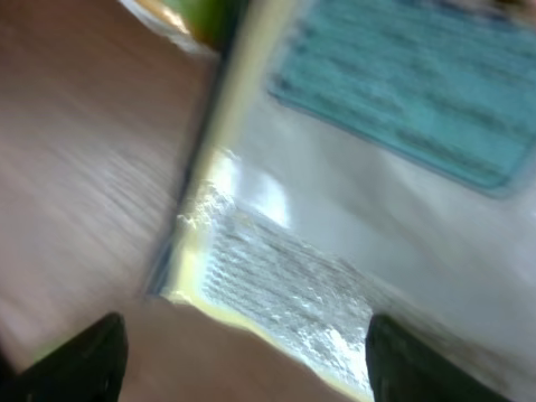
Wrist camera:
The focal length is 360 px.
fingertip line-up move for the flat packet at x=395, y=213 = Right: 5 cm and up: 1 cm
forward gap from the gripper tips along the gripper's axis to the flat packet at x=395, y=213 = 4 cm
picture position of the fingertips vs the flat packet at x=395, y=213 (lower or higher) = Lower
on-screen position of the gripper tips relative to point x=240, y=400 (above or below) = Above
